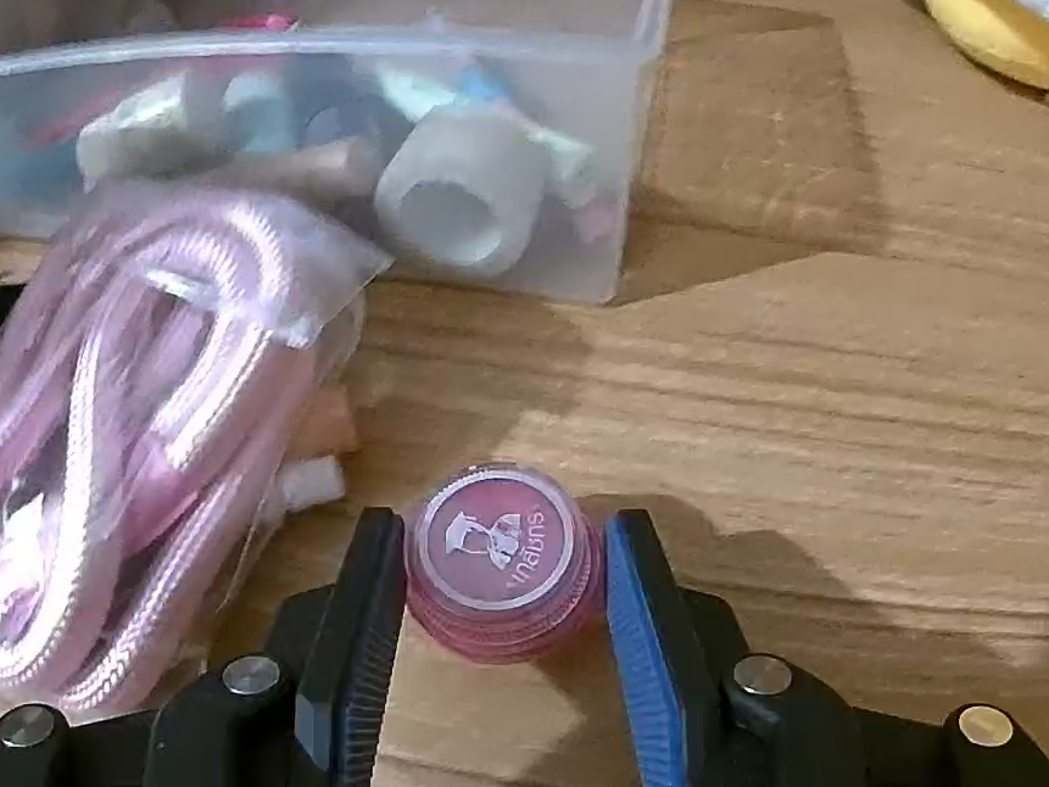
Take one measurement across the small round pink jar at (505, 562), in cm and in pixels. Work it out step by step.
True span ≈ 3.4 cm
Edges: (505, 464), (505, 663)
Apparent span = 663 − 464 = 199 px
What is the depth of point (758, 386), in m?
0.171
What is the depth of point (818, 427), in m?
0.161
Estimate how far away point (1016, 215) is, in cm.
20.6
